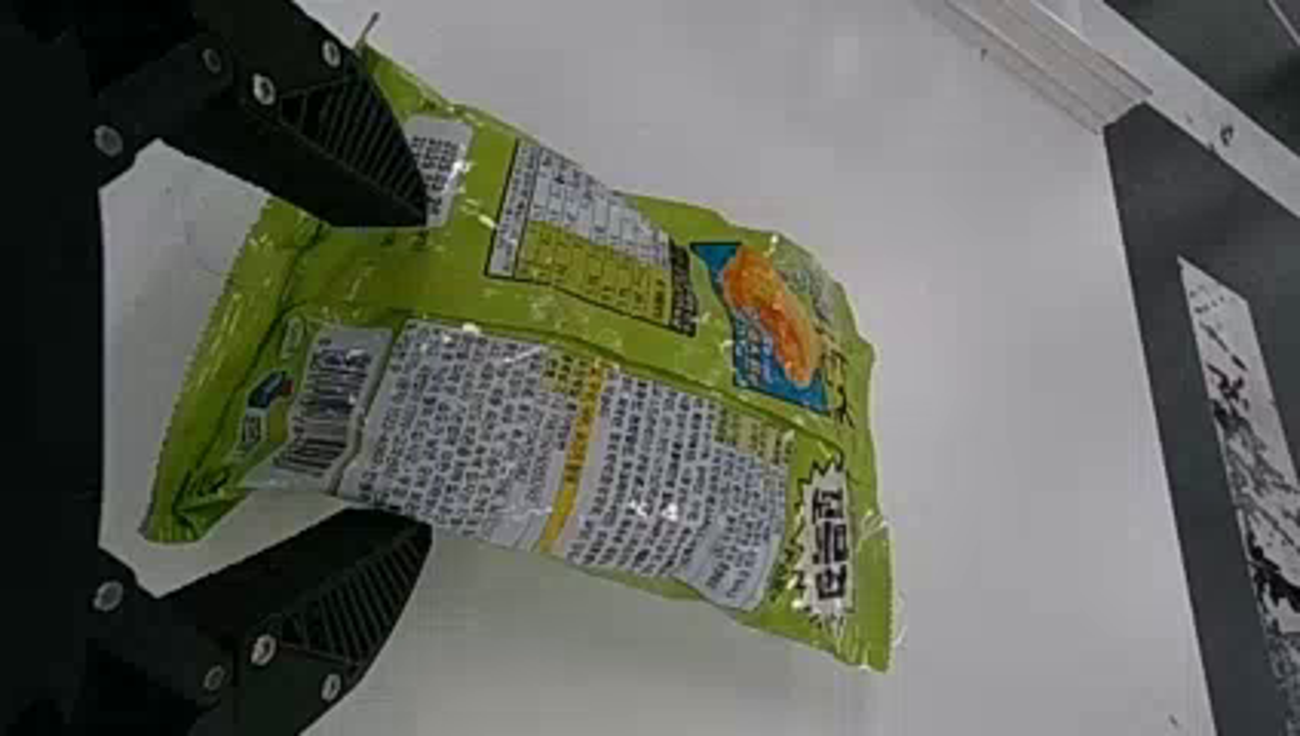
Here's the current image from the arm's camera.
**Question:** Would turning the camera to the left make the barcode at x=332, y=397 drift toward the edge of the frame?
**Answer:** no

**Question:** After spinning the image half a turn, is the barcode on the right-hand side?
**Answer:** yes

